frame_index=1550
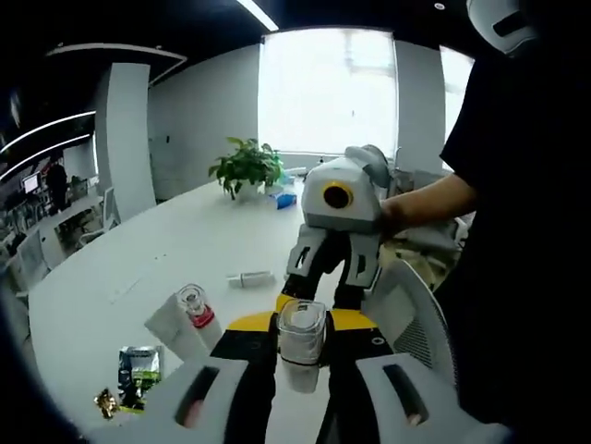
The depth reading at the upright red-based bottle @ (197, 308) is 22 cm.
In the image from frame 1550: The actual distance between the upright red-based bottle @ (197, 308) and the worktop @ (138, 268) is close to 46 cm.
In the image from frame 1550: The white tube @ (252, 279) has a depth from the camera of 46 cm.
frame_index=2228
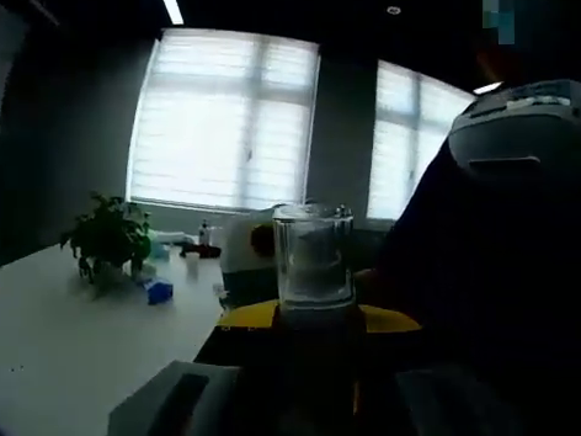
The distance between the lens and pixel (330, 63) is 232 cm.
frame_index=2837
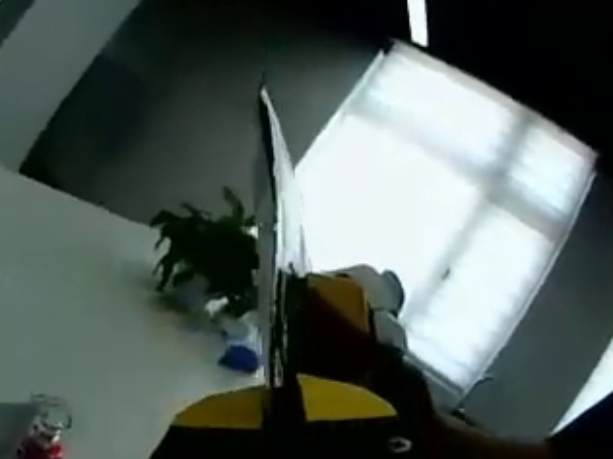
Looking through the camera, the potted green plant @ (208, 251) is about 108 cm away.
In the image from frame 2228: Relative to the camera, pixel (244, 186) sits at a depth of 242 cm.
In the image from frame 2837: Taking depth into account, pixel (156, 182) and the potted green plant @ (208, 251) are 215 cm apart.
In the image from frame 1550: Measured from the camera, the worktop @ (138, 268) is 47 cm away.
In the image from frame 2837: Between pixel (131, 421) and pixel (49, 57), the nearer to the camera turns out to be pixel (131, 421).
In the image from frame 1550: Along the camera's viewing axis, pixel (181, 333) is 18 cm out.
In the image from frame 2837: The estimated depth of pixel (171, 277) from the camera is 107 cm.
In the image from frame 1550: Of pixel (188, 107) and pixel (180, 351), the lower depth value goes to pixel (180, 351).
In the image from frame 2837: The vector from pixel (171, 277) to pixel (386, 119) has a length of 210 cm.
